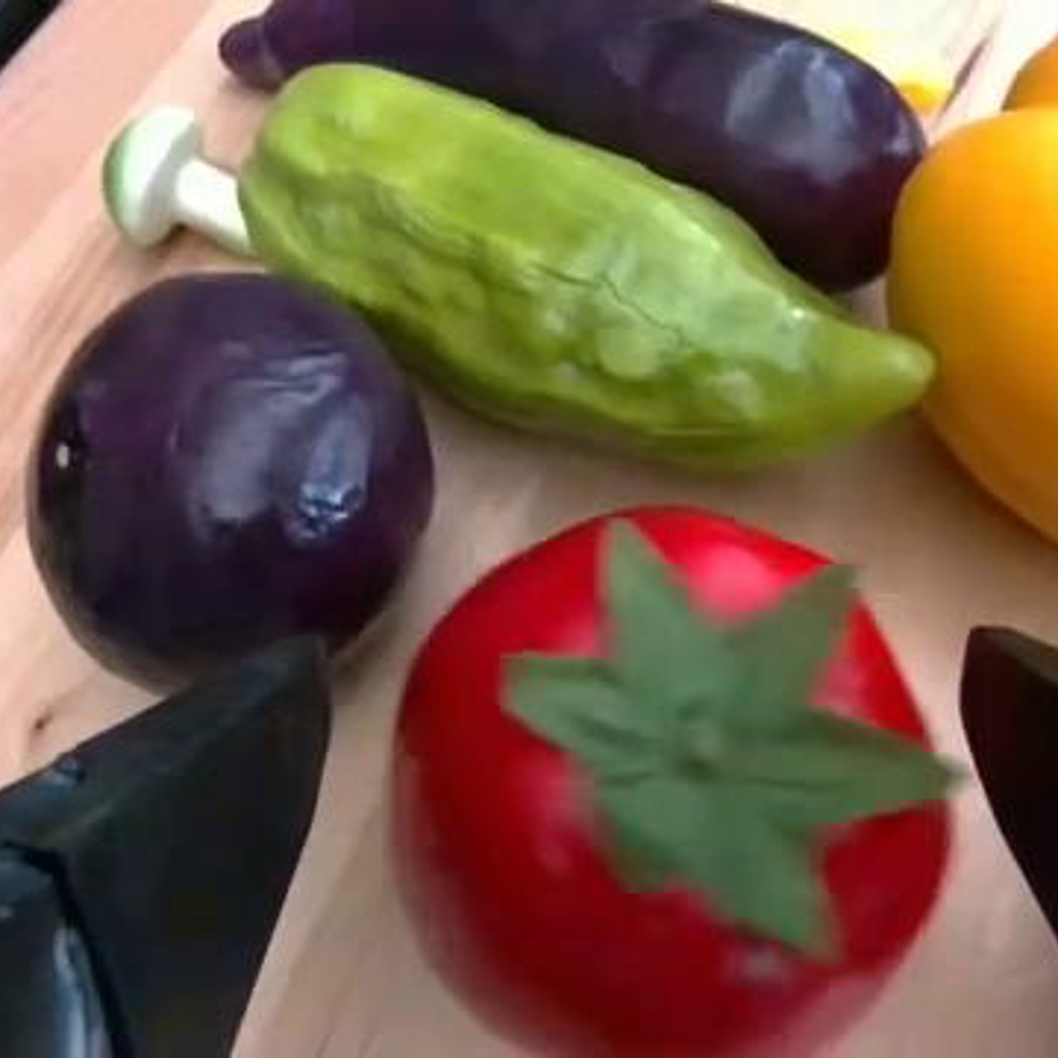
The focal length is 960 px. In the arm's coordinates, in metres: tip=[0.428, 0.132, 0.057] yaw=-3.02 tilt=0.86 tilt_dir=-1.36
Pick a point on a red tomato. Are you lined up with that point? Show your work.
Red tomato: at (680, 777)
Going straight down, the gripper lands at: (632, 695)
Gap right in the image ~ 0.004 m
Gap up in the image ~ -0.014 m
Image right, in the arm's axes = (cos(yaw), sin(yaw)) = (cos(-3.02), sin(-3.02)) = (-0.993, -0.121)
Image up, in the arm's axes = (-sin(yaw), cos(yaw)) = (0.121, -0.993)
Move = gap right * image right + gap up * image up = 0.004 * (-0.993, -0.121) + (-0.014) * (0.121, -0.993) = (-0.006, 0.013) m
Goal = tip + move = (0.428, 0.132) + (-0.006, 0.013) = (0.422, 0.145) m
Length of the move = sqrt((-0.006)**2 + 0.013**2) = 0.014 m
Lined up (within 0.02 m)? 0.014 < 0.02, so yes
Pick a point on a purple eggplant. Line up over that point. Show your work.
Purple eggplant: at (606, 104)
Going straight down, the gripper lands at: (632, 695)
Gap right in the image ~ -0.001 m
Gap up in the image ~ 0.115 m
Image right, in the arm's axes = (cos(yaw), sin(yaw)) = (cos(-3.02), sin(-3.02)) = (-0.993, -0.121)
Image up, in the arm's axes = (-sin(yaw), cos(yaw)) = (0.121, -0.993)
Move = gap right * image right + gap up * image up = -0.001 * (-0.993, -0.121) + 0.115 * (0.121, -0.993) = (0.015, -0.114) m
Goal = tip + move = (0.428, 0.132) + (0.015, -0.114) = (0.443, 0.018) m
Length of the move = sqrt(0.015**2 + (-0.114)**2) = 0.115 m
Lined up before moving (within 0.02 m)? 0.115 >= 0.02, so no
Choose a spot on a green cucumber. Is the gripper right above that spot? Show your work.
Green cucumber: at (548, 280)
Going straight down, the gripper lands at: (632, 695)
Gap right in the image ~ -0.011 m
Gap up in the image ~ 0.067 m
Image right, in the arm's axes = (cos(yaw), sin(yaw)) = (cos(-3.02), sin(-3.02)) = (-0.993, -0.121)
Image up, in the arm's axes = (-sin(yaw), cos(yaw)) = (0.121, -0.993)
Move = gap right * image right + gap up * image up = -0.011 * (-0.993, -0.121) + 0.067 * (0.121, -0.993) = (0.019, -0.065) m
Goal = tip + move = (0.428, 0.132) + (0.019, -0.065) = (0.447, 0.067) m
Length of the move = sqrt(0.019**2 + (-0.065)**2) = 0.068 m
Lined up (within 0.02 m)? 0.068 >= 0.02, so no
